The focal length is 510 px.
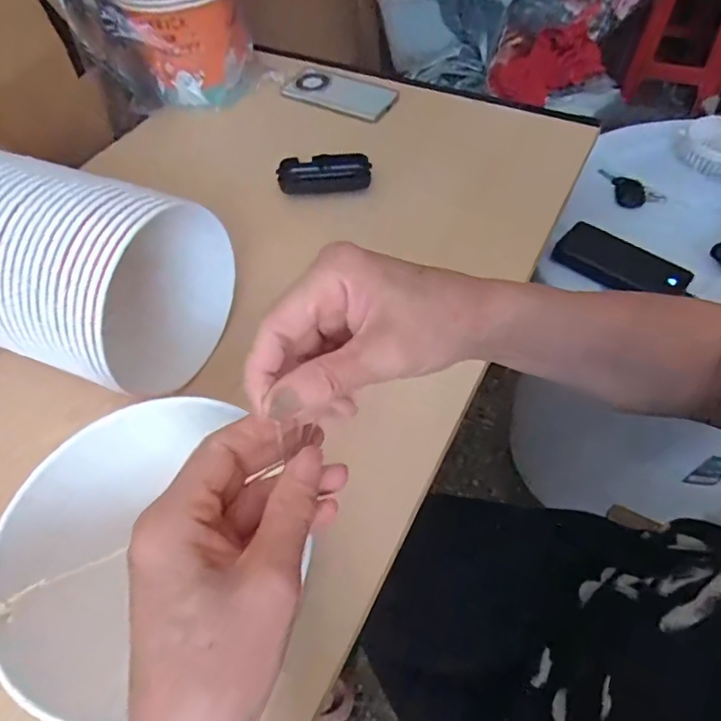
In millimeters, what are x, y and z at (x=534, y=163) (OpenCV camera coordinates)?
(249, -283, 733)

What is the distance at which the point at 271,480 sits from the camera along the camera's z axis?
0.26m

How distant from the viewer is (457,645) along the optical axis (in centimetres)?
44.5

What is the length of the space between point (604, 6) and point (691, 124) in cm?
77.2

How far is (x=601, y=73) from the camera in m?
1.22

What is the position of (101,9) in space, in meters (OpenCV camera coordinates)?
(-0.320, -0.435, 0.632)

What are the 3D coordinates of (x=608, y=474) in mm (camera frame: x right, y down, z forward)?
(475, 219, 978)

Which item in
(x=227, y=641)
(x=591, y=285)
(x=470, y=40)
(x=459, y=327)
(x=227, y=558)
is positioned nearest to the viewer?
(x=227, y=641)

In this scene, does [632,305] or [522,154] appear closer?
[632,305]

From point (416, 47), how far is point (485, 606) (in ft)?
4.27

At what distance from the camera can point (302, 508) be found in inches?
8.94

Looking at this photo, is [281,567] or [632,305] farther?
[632,305]

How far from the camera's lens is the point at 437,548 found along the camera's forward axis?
18.94 inches

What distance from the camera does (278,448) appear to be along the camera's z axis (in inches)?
10.20

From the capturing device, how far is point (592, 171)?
2.648 feet

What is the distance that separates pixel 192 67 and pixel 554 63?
831 mm

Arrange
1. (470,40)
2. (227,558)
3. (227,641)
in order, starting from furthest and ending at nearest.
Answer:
(470,40) > (227,558) > (227,641)

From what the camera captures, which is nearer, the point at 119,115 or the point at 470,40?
the point at 119,115

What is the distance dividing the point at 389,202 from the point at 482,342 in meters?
0.59

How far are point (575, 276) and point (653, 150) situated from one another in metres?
0.33

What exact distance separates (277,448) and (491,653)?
303mm

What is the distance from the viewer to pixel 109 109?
0.74m

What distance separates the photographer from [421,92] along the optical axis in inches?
28.65
